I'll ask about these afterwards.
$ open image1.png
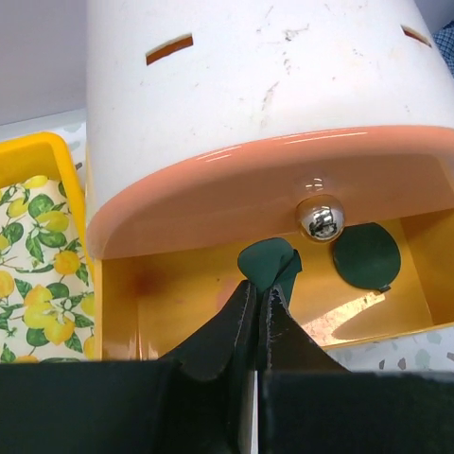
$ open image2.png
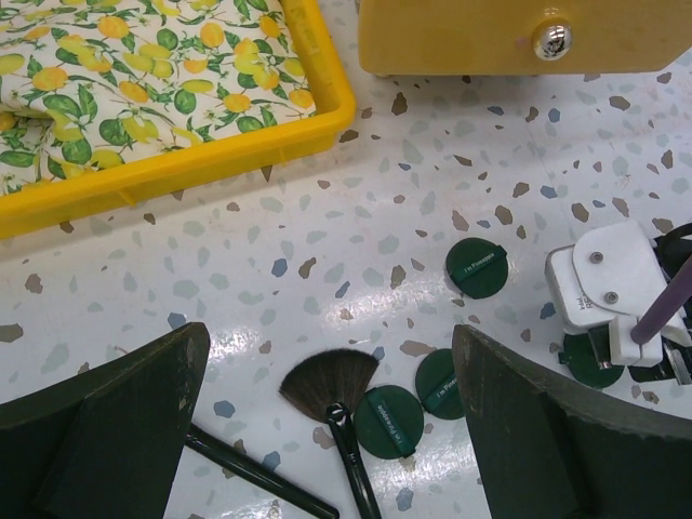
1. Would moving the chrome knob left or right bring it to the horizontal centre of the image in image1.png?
left
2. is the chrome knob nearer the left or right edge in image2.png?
right
